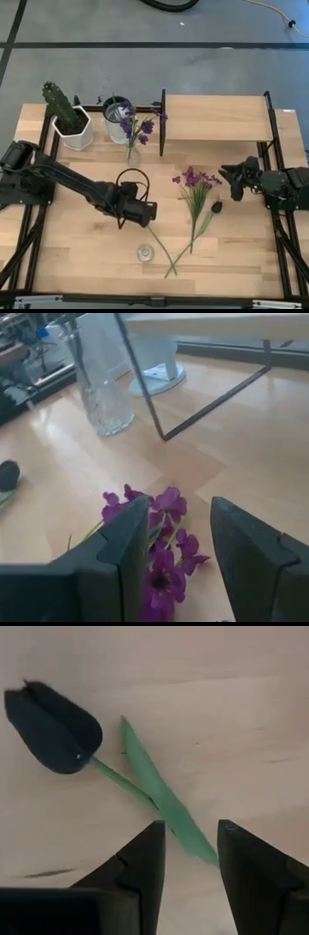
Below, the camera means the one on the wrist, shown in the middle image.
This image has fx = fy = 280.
Prompt: What's the sideways correction so the jaws line up with the pinker blooms at (163, 562)?
Response: That's 0.2in to the left.

Prompt: How far does the arm still need to advance before the fingertips are even with the pinker blooms at (163, 562)?
Response: Close to 1.1in.

Prompt: Gripper vs the pinker blooms at (163, 562) in the camera picture: move up or move down to point straight at it?
Response: Down, toward the pinker blooms at (163, 562).

